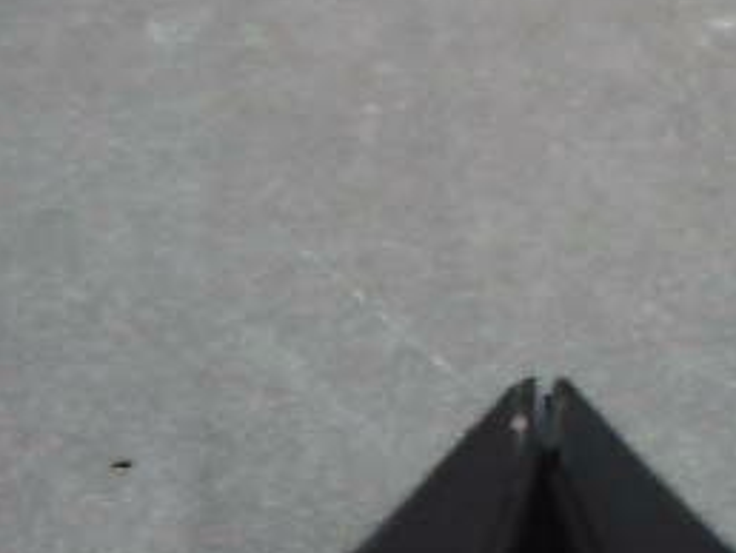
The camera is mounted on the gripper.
Along the depth axis, pixel 355,58 lies beyond pixel 726,374 by 122 mm.
Along the depth axis, pixel 72,27 lies beyond pixel 492,380 by 142 mm.
Along the depth axis, pixel 9,537 lies beyond pixel 557,466 by 162 mm.
Pixel 84,249 lies at roughly 343 mm from the camera.
Taking depth into account, pixel 557,466 and pixel 84,249 are 250 mm apart.
Pixel 9,537 and pixel 355,58 sit about 196 mm from each other.
